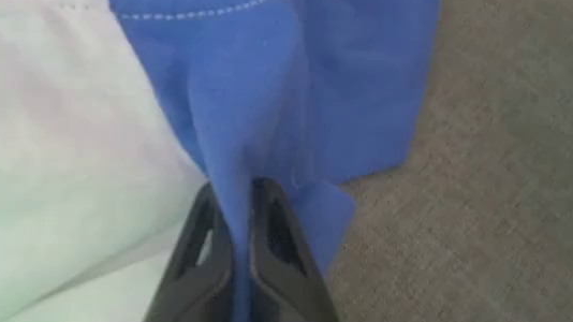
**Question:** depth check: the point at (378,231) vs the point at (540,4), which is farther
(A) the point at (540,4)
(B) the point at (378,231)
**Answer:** (A) the point at (540,4)

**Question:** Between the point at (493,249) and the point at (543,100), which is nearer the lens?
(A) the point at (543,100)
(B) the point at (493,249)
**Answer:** (B) the point at (493,249)

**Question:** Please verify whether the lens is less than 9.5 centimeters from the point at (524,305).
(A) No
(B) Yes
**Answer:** (A) No

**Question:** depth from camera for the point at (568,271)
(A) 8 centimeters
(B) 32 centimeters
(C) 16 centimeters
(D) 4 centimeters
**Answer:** (C) 16 centimeters

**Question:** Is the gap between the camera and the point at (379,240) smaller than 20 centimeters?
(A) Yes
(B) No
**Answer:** (A) Yes

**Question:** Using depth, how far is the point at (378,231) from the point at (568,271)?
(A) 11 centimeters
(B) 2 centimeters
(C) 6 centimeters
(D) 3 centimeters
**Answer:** (C) 6 centimeters

